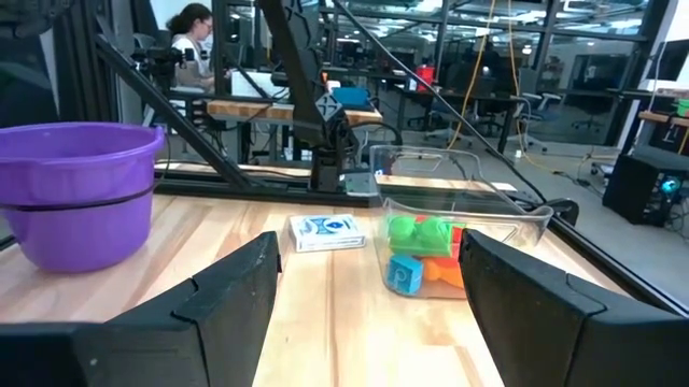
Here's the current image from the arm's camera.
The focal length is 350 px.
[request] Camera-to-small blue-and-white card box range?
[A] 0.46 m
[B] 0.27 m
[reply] A
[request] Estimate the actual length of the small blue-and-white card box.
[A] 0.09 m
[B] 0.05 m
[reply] A
